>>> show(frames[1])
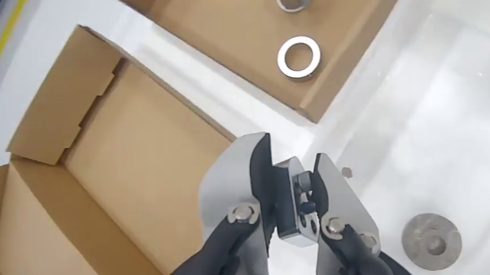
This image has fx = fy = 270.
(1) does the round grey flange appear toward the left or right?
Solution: Right
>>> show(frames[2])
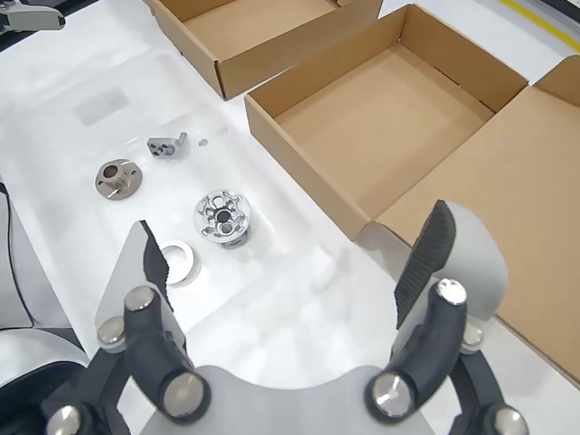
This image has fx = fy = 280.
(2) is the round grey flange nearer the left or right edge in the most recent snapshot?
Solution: Left
